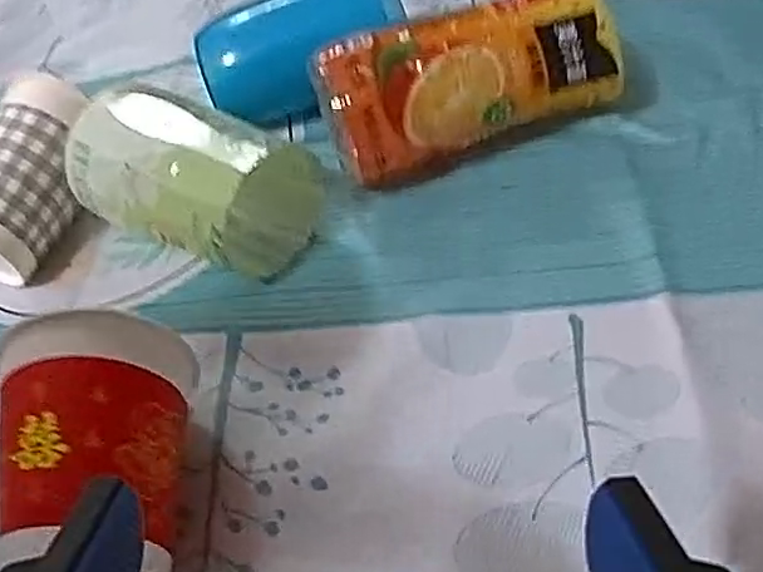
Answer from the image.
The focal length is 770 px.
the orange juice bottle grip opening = 5 cm
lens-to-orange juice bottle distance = 29 cm
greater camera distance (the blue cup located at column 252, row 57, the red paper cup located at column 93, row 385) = The blue cup
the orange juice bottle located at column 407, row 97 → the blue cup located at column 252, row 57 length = 10 cm
